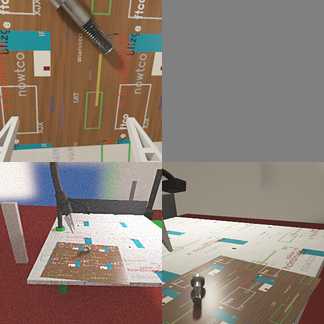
[INFO] camera range to the bolt @ (x=79, y=15): 8.7 inches
[INFO] the spot at pixel (x=78, y=84) z distance from camera: 11.1 inches
[INFO] lens-to-spot at pixel (x=74, y=92) distance: 11.3 inches
[INFO] the spot at pixel (x=154, y=81) vs the spot at pixel (x=15, y=1) closest: The spot at pixel (x=15, y=1)
[INFO] the spot at pixel (x=69, y=46) observed depth: 10.3 inches
[INFO] the spot at pixel (x=10, y=106) distance from lens: 10.9 inches
[INFO] the spot at pixel (x=32, y=94) range from camera: 10.9 inches
[INFO] the bolt @ (x=79, y=15) / the spot at pixel (x=32, y=94) distance: 5.4 inches
